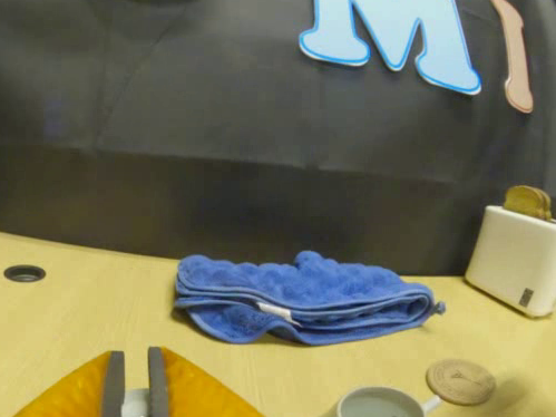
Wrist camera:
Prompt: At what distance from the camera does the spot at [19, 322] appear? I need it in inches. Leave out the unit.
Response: 10.8

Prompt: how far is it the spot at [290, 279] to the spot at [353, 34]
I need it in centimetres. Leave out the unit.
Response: 46.5

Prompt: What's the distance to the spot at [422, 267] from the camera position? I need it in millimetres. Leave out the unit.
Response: 680

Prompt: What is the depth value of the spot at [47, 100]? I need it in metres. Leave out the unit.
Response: 0.448

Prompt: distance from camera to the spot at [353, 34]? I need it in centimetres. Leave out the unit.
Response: 55.5

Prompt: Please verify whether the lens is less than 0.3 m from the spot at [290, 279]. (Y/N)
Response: N

